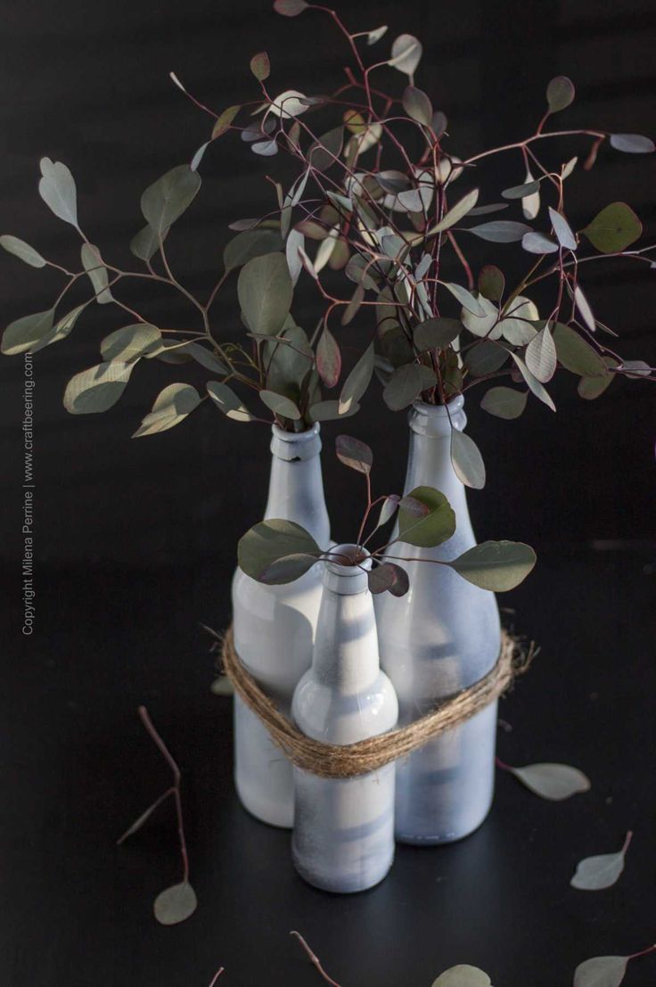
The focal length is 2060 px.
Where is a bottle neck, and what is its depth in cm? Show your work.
Position in the image: (345, 630)
Opposite edges: (343, 546), (348, 694)
Span in the image = √((348 - 343)² + (694 - 546)²) = 148 px
Actual span ≈ 8.8 cm
Distance from the camera = focal length × actual span / span in the image = 2060 × 8.8 / 148 = 122.5 cm
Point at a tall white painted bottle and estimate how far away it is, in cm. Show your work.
Position in the image: (439, 653)
Opposite edges: (431, 405), (443, 839)
Span in the image = √((443 - 431)² + (839 - 405)²) = 434 px
Actual span ≈ 27.4 cm
Distance from the camera = focal length × actual span / span in the image = 2060 × 27.4 / 434 = 130.1 cm
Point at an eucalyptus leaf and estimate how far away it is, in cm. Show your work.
Position in the image: (496, 564)
Opposite edges: (451, 568), (535, 561)
Span in the image = √((535 - 451)² + (568 - 561)²) = 84 px
Actual span ≈ 4.9 cm
Distance from the camera = focal length × actual span / span in the image = 2060 × 4.9 / 84 = 120.2 cm
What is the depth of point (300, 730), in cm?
127.4
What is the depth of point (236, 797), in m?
1.418
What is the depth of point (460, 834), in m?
1.375
